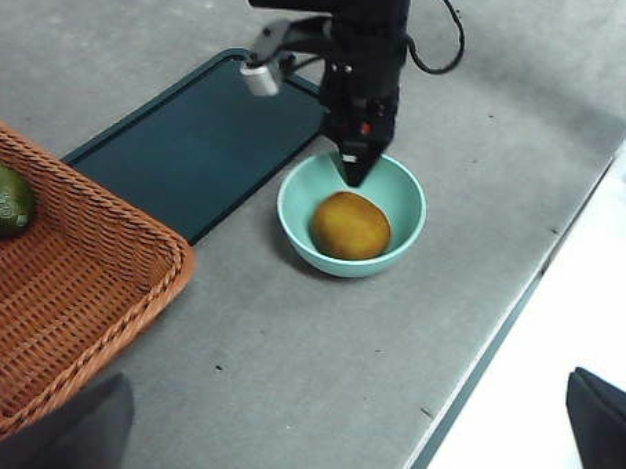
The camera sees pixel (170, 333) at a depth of 20 in.
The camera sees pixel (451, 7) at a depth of 30 in.
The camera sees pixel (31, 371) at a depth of 18 in.
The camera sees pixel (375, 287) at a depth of 21 in.
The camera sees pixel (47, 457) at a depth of 4 in.
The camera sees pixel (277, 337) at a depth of 19 in.
